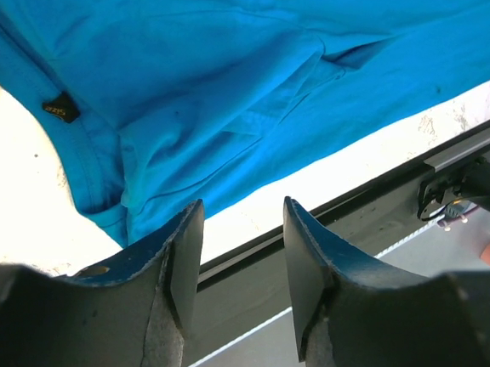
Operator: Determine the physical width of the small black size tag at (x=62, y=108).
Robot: Maybe 0.6 inches.
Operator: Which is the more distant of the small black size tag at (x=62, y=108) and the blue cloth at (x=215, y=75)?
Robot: The blue cloth is further.
